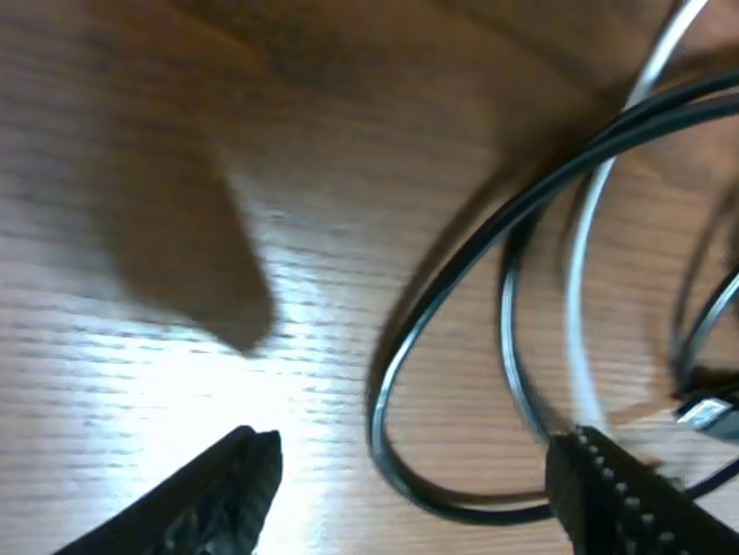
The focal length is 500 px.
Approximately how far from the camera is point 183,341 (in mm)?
106

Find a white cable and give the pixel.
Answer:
(575,293)

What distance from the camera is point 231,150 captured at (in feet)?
0.298

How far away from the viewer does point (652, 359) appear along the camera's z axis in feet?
0.468

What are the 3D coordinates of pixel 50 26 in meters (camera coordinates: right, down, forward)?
(-0.046, -0.037, 0.077)

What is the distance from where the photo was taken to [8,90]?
0.263ft

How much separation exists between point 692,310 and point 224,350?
0.419 feet

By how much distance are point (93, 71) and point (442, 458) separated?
0.120 m

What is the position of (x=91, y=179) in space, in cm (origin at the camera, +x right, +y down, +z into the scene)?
(-4.6, -1.6, 8.8)

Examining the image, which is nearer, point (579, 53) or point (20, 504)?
point (579, 53)

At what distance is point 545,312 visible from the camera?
0.124 metres

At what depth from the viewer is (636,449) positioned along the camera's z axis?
6.38 inches

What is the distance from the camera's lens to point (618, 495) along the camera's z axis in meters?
0.072

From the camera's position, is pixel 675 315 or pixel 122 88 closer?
pixel 122 88

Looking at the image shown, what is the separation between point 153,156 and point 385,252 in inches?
1.83

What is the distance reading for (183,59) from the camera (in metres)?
0.083

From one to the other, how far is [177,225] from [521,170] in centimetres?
6.9

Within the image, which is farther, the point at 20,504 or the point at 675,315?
the point at 675,315
